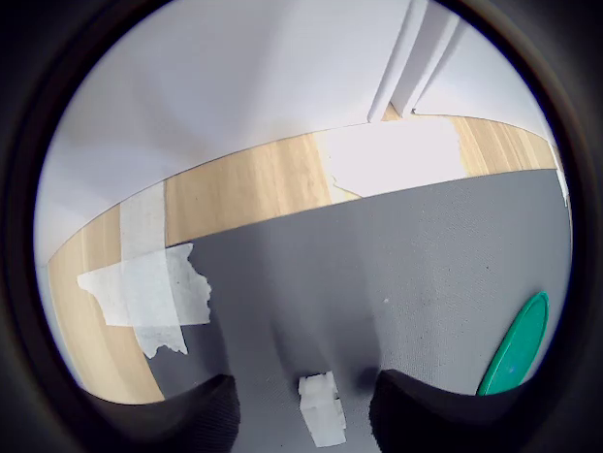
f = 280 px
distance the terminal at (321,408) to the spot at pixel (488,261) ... 86 millimetres
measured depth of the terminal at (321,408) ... 61 millimetres
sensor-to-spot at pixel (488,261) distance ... 86 millimetres
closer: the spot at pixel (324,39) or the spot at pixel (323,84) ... the spot at pixel (324,39)
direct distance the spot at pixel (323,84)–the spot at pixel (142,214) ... 87 millimetres
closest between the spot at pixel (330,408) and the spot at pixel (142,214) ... the spot at pixel (330,408)
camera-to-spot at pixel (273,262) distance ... 91 millimetres
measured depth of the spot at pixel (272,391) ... 82 millimetres
